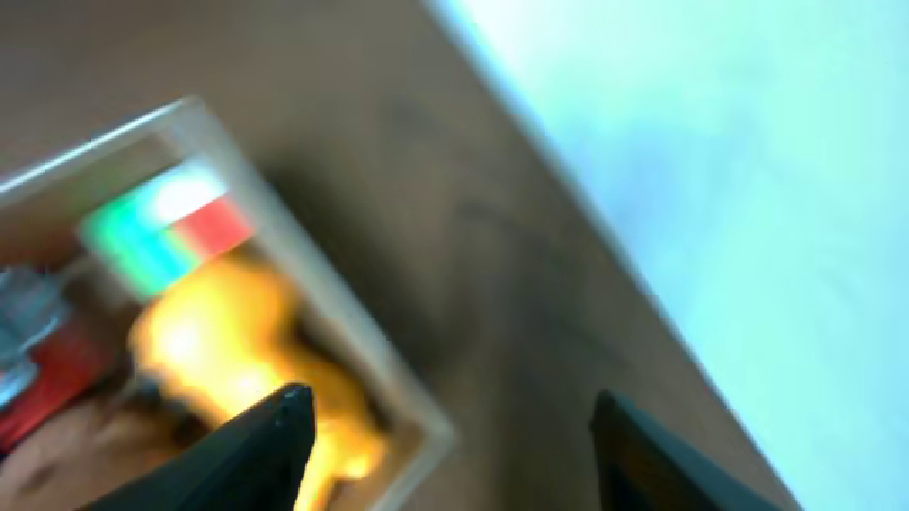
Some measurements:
To center on the yellow toy seen at 213,342, the arm must translate left.
The gripper's remaining advance to be level with the yellow toy seen at 213,342 is 9.6 cm.
